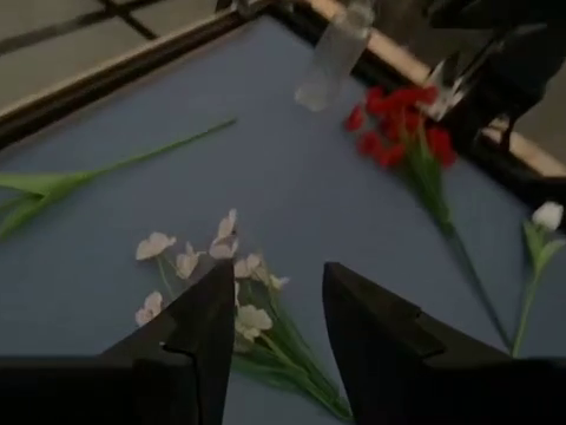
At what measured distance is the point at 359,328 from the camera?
8.0cm

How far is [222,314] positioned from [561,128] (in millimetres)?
3637

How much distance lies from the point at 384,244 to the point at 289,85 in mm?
265

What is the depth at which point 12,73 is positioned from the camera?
1.38 metres

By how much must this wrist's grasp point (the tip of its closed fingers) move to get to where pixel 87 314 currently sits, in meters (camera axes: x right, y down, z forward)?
(-0.151, 0.059, 0.172)

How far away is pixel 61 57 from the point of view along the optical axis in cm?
152.4

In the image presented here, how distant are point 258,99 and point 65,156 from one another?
0.26 m

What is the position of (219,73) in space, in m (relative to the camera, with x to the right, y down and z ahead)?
(-0.085, -0.185, 0.506)

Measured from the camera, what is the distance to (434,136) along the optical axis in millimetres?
562

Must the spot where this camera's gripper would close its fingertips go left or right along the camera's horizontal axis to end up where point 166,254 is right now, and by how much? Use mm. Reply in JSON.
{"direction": "left", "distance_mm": 105}

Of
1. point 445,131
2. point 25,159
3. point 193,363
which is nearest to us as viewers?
point 193,363

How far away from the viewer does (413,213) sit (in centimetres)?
50.8

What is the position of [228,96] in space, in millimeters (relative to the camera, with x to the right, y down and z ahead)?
(-72, -150, 489)

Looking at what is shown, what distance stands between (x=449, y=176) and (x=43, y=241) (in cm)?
53.4

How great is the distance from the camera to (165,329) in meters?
0.07

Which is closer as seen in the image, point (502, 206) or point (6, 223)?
point (6, 223)

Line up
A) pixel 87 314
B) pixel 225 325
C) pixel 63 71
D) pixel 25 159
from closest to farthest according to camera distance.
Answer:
1. pixel 225 325
2. pixel 87 314
3. pixel 25 159
4. pixel 63 71

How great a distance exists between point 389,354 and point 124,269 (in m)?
0.29

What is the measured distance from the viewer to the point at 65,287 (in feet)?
0.94

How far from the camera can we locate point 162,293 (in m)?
0.32

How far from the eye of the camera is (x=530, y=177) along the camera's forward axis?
0.62m

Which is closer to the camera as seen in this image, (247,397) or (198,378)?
(198,378)

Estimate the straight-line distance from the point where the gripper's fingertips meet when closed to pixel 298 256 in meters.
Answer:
0.29

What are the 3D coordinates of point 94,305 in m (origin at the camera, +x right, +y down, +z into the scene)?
(-0.149, 0.073, 0.288)

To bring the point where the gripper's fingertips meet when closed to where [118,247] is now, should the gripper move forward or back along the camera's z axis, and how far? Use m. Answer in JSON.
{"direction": "forward", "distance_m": 0.212}

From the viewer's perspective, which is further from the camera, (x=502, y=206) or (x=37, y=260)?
(x=502, y=206)

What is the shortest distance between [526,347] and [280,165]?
35.0cm
